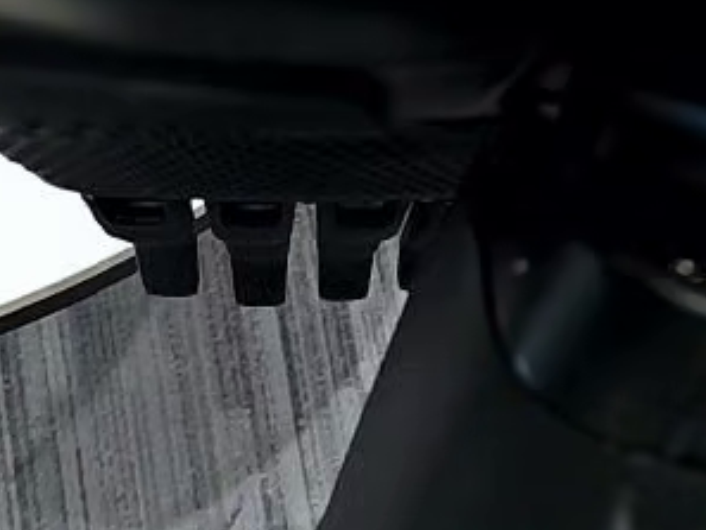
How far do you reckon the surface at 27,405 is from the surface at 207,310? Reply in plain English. Approximately 17.3 cm.
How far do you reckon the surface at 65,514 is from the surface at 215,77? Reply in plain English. Approximately 60.1 cm.
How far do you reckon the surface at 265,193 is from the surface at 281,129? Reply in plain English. Approximately 2.3 cm.
